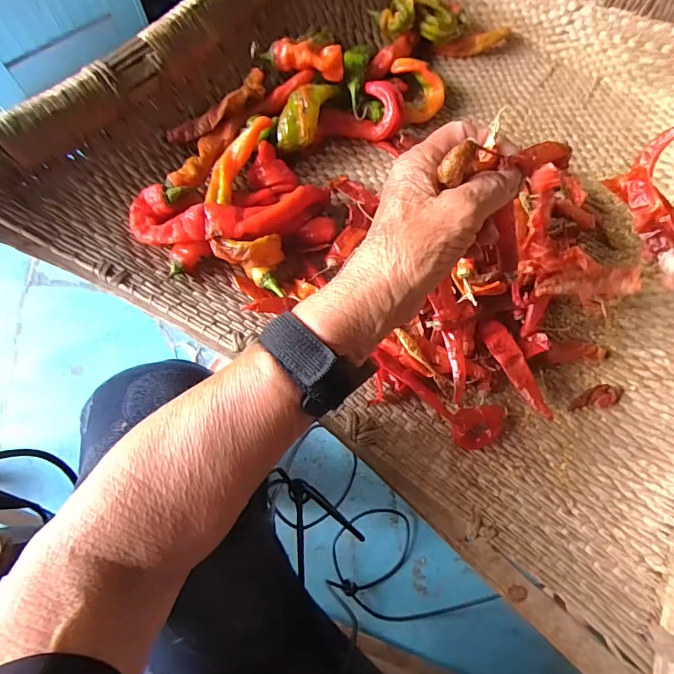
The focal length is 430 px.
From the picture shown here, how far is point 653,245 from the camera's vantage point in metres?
0.29

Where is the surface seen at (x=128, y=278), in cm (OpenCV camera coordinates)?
(-17.2, -4.8, 35.3)

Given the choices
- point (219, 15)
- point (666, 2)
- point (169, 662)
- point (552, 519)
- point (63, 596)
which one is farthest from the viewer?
point (666, 2)

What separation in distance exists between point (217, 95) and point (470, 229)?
1.111 feet

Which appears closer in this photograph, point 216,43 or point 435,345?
point 435,345

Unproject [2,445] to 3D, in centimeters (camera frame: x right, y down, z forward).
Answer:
(-55.1, 17.9, 70.8)

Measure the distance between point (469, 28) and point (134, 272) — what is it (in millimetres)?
503

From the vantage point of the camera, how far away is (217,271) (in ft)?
1.28

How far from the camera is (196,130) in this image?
403 mm

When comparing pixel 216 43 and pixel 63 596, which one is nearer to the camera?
pixel 63 596

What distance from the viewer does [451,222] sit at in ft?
0.70

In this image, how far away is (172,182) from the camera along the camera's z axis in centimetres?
37.5

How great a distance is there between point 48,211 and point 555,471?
18.26 inches

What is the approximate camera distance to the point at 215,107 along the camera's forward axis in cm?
41.1

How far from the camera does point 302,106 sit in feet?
1.35

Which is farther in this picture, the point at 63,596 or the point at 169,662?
the point at 169,662

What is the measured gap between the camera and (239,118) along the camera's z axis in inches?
16.51

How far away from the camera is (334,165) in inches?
18.10

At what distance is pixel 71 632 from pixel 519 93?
0.64 meters

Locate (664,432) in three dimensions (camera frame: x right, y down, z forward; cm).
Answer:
(27.0, 7.8, 35.4)

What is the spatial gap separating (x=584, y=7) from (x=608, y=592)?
1.986ft

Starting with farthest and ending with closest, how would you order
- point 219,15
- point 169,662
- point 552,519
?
1. point 219,15
2. point 552,519
3. point 169,662

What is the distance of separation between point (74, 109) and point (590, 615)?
1.794 ft
